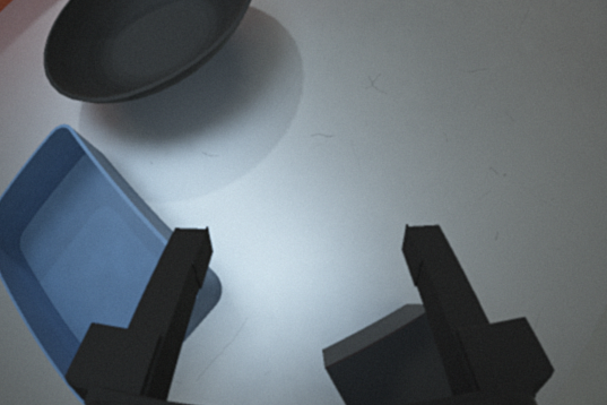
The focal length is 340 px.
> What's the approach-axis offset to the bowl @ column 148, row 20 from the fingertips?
about 0.173 metres
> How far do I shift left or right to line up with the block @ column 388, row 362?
right by 0.030 metres
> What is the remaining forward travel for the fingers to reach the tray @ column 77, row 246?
about 0.040 metres
